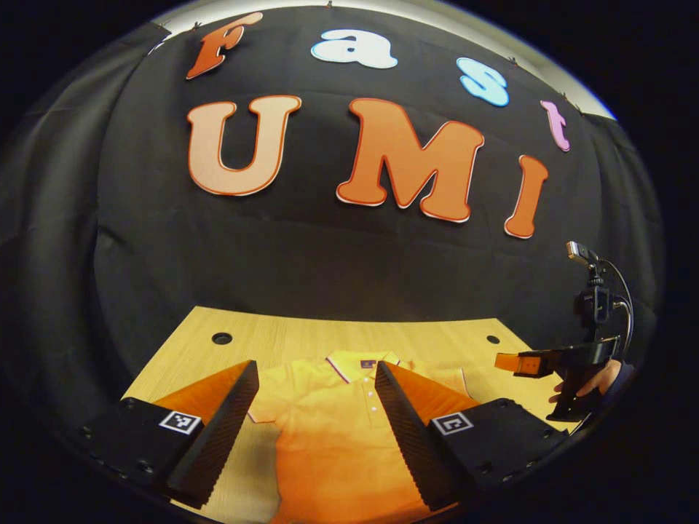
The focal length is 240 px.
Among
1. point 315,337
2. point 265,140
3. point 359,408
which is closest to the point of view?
point 359,408

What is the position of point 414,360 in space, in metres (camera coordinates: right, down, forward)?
(0.184, 0.297, 0.561)

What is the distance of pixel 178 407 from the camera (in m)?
0.068

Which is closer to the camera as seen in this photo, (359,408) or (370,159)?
(359,408)

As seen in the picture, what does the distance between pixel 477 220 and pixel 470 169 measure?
0.175 meters

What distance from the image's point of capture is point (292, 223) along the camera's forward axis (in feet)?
1.971

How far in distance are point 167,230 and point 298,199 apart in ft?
1.373

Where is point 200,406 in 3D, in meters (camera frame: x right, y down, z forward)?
(-0.069, 0.081, 0.075)

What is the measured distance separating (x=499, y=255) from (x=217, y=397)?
85.2cm

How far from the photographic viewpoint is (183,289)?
0.606 m

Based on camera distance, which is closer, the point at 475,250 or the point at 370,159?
the point at 370,159

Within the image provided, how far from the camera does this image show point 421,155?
53.9 centimetres

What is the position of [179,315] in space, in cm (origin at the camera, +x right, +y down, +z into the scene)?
(-57.2, 20.9, 61.9)

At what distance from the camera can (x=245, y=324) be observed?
0.625m

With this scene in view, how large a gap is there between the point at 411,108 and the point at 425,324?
0.771 metres

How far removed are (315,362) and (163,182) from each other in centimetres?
71.1

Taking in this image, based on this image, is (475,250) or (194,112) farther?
(475,250)

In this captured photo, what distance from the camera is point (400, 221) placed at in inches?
24.85

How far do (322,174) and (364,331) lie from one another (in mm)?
534

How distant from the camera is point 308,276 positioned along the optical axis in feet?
2.188

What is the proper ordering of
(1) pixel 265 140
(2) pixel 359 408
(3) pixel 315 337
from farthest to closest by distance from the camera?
(3) pixel 315 337
(1) pixel 265 140
(2) pixel 359 408

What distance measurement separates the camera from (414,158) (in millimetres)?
541

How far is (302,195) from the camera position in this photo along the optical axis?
1.871 feet
